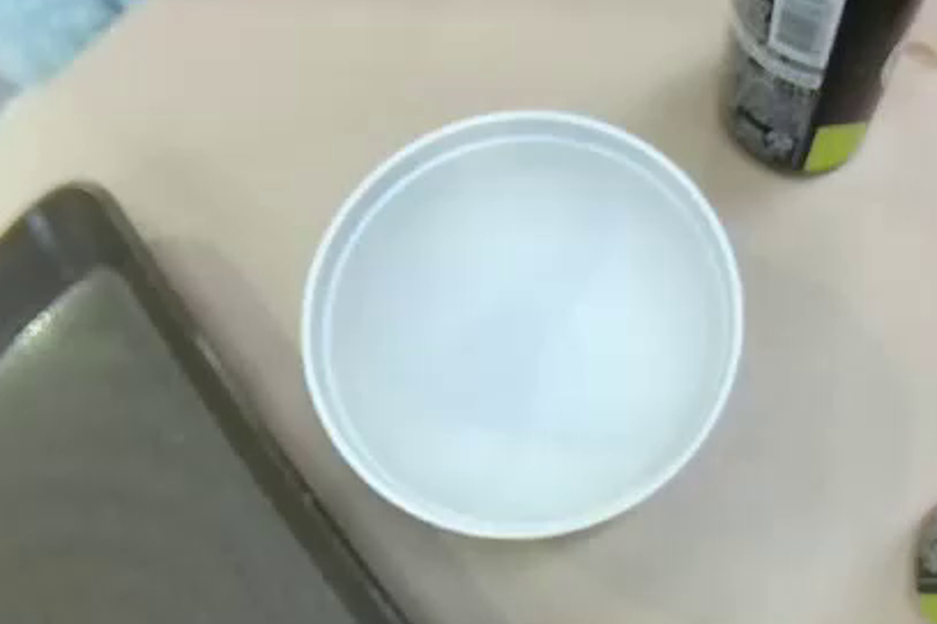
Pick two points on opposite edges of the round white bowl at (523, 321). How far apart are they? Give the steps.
Actual span ≈ 11.2 cm
Opposite edges: (302, 324), (742, 324)
Span in pixels = 742 − 302 = 440 px
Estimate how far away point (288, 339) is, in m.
0.266
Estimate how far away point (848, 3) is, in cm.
16.5
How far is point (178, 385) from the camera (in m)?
0.267
